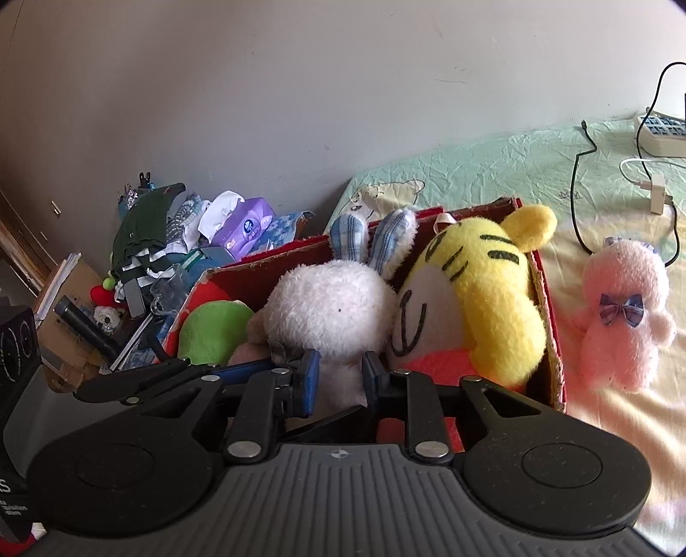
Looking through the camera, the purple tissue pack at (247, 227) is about 63 cm away.
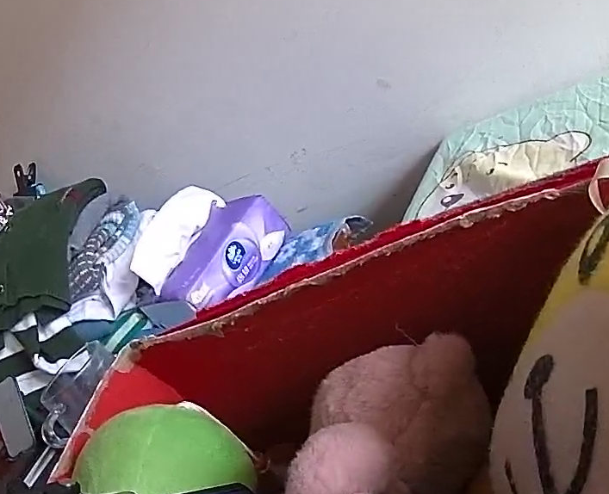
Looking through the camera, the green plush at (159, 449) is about 23 cm away.
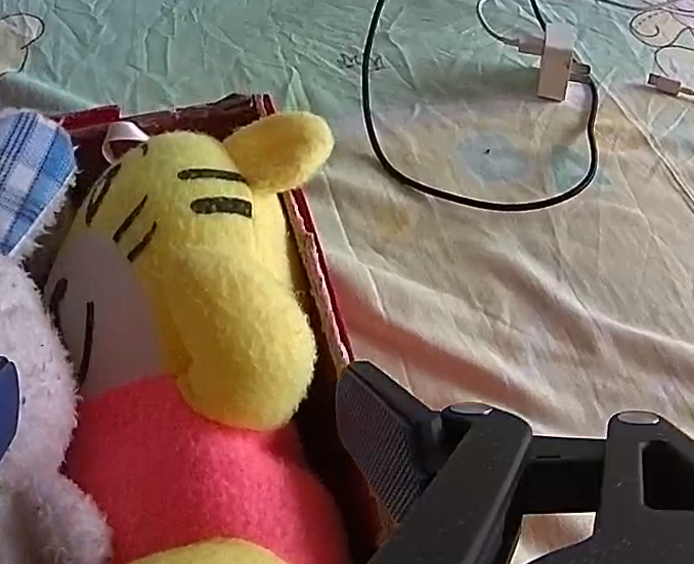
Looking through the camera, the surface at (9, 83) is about 45 cm away.
